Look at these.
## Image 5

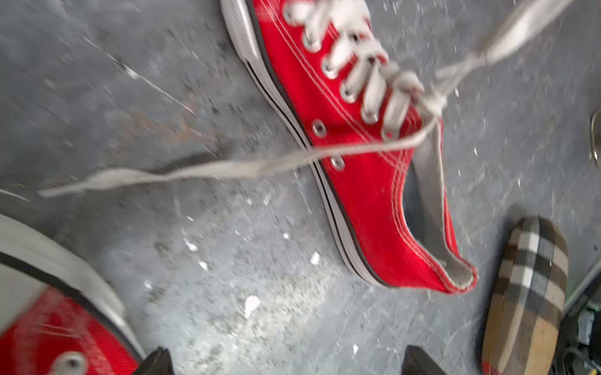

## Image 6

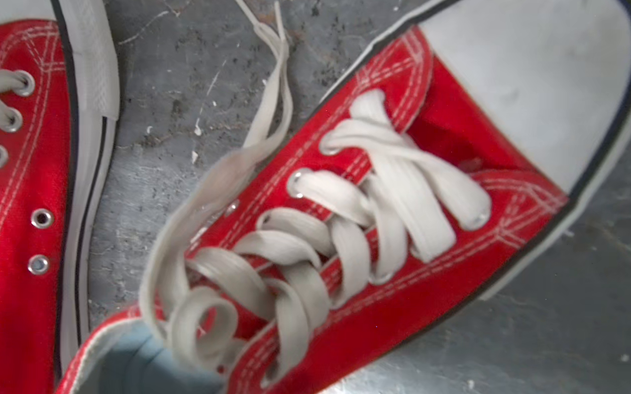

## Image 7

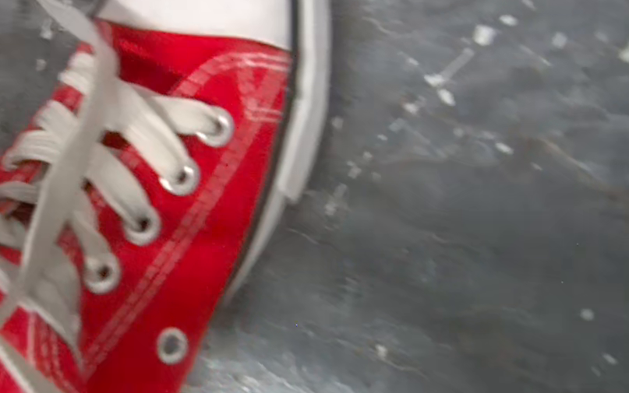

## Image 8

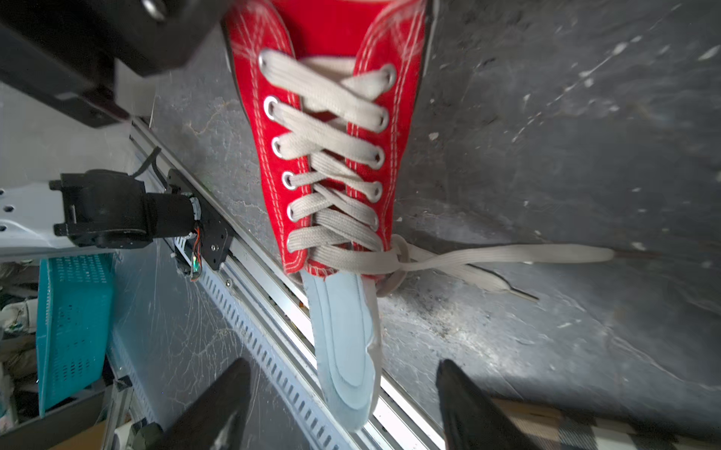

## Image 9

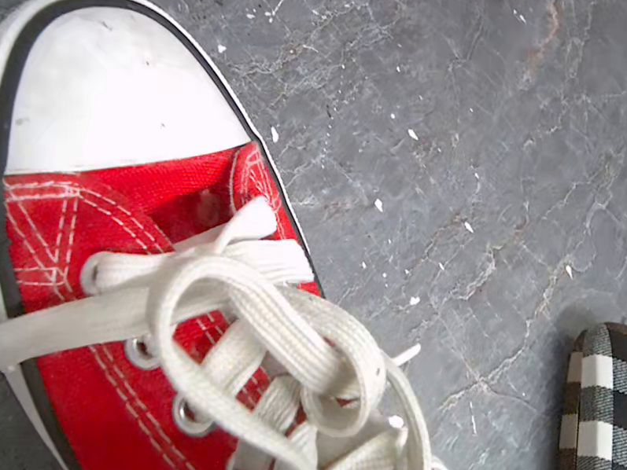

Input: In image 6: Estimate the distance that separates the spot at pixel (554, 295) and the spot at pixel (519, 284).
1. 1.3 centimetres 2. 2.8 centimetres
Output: 1. 1.3 centimetres
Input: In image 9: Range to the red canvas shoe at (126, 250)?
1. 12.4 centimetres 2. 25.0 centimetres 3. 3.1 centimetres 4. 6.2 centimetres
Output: 1. 12.4 centimetres
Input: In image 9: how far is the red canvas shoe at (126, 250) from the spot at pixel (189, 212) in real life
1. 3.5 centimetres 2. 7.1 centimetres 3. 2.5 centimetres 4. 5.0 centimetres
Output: 3. 2.5 centimetres
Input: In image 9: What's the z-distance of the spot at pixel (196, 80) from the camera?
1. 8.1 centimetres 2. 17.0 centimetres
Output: 2. 17.0 centimetres
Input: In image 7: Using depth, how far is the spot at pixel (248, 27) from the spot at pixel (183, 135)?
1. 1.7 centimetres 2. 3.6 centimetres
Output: 2. 3.6 centimetres
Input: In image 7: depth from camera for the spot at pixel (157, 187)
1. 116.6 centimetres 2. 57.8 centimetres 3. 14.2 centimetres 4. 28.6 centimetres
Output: 3. 14.2 centimetres
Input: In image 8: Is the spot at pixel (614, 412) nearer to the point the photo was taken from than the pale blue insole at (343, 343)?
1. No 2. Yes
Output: 1. No
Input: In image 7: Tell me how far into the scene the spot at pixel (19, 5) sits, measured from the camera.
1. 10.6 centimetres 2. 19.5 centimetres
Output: 2. 19.5 centimetres
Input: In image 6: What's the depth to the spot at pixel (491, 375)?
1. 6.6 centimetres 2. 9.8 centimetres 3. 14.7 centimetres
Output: 3. 14.7 centimetres
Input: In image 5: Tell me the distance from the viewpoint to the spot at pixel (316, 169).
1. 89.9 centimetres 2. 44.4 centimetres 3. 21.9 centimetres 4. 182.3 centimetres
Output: 3. 21.9 centimetres
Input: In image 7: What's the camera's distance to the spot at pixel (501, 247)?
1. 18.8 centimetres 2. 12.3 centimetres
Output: 1. 18.8 centimetres
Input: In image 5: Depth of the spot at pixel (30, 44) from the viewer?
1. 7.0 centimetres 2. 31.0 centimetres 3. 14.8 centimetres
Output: 3. 14.8 centimetres
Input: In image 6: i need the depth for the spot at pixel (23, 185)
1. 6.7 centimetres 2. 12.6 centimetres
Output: 2. 12.6 centimetres
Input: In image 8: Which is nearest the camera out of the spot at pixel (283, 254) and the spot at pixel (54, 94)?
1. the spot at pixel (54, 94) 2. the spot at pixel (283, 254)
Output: 1. the spot at pixel (54, 94)
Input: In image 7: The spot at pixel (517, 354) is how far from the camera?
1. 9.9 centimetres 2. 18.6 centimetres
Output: 2. 18.6 centimetres
